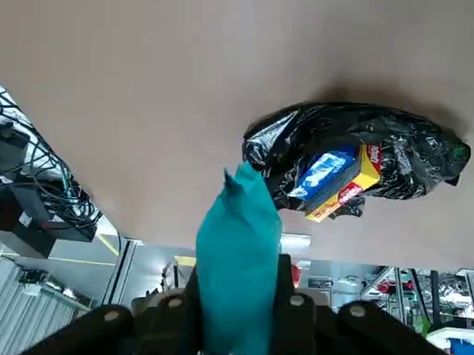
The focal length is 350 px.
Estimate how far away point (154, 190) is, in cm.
87.3
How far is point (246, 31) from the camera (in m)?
0.474
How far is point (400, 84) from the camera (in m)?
0.526
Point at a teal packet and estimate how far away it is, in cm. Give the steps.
Location: (238, 244)
Opposite edges: (196, 259), (277, 262)
Span in the image = sqrt((277 - 196)^2 + (262 - 259)^2) = 81 px
True span ≈ 2.8 cm
Distance = focal length * true span / span in the image = 350 * 2.8 / 81 = 12.1 cm
